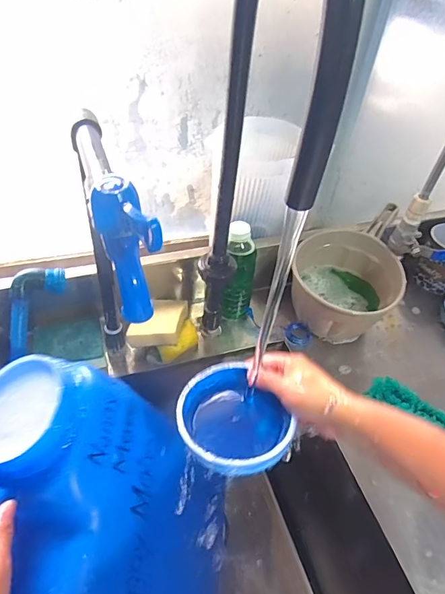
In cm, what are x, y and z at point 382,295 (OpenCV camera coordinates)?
(25.9, -0.3, 68.7)

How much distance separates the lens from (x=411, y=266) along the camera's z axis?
777mm

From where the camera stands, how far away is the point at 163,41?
0.55 meters

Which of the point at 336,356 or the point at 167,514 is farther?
the point at 336,356

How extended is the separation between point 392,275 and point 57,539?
0.57 meters

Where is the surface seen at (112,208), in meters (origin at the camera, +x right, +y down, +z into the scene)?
(-0.063, -0.051, 0.239)

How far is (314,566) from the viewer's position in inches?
29.22

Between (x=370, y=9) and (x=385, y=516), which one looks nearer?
(x=385, y=516)

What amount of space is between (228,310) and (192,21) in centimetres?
40.4

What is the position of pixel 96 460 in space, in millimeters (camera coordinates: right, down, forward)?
(-124, 160, 411)

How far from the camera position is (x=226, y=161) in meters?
0.45

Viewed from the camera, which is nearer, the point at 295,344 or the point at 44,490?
the point at 44,490

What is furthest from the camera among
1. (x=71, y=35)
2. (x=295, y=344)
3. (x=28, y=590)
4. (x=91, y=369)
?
(x=295, y=344)

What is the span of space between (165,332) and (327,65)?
0.43 meters

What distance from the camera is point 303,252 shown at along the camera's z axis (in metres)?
0.73

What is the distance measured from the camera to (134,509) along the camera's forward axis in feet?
1.44

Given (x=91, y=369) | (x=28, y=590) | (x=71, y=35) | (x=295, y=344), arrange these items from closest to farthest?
(x=28, y=590) < (x=91, y=369) < (x=71, y=35) < (x=295, y=344)

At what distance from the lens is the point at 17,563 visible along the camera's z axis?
0.37 metres

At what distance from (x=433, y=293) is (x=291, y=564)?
546mm

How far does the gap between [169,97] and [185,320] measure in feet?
1.06

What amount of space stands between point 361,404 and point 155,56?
507 mm

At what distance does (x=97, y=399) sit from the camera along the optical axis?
17.06 inches

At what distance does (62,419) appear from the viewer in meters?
0.41
